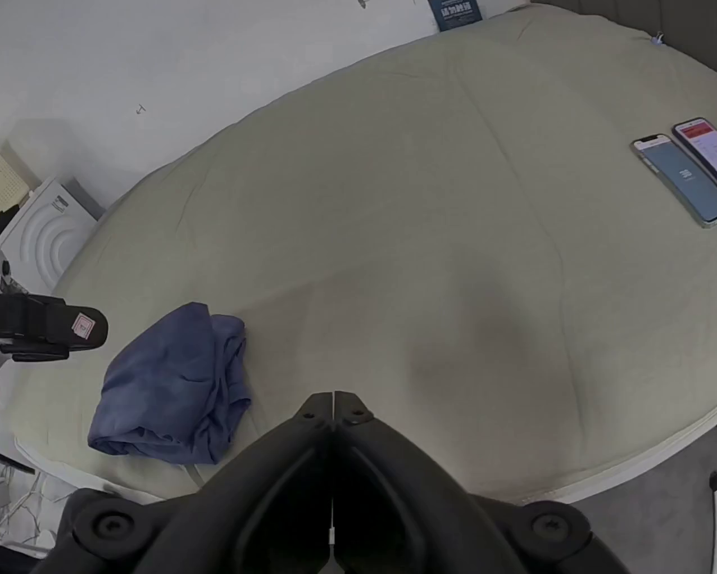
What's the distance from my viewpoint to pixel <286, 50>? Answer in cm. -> 89.7 cm
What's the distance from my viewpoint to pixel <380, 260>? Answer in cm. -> 33.1 cm
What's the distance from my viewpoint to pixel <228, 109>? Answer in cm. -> 104.0 cm
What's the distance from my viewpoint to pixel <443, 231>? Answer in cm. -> 32.0 cm
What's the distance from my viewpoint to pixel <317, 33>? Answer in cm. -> 86.2 cm
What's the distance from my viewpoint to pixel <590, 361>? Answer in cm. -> 19.5 cm
